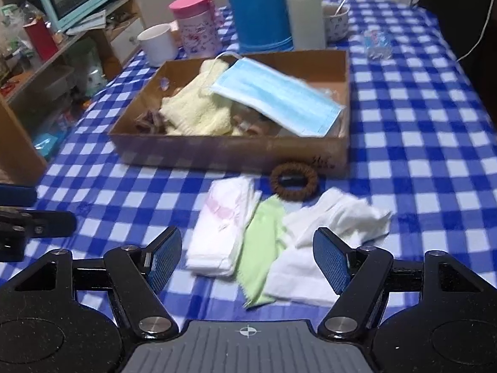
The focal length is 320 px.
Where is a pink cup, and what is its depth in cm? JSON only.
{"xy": [195, 25], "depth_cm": 63.3}
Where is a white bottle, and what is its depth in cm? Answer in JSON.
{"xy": [304, 4], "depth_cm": 52.8}
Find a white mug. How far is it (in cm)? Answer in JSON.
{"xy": [157, 44], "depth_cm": 67.0}
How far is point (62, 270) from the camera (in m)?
0.07
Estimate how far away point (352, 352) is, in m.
0.05
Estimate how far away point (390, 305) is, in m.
0.25
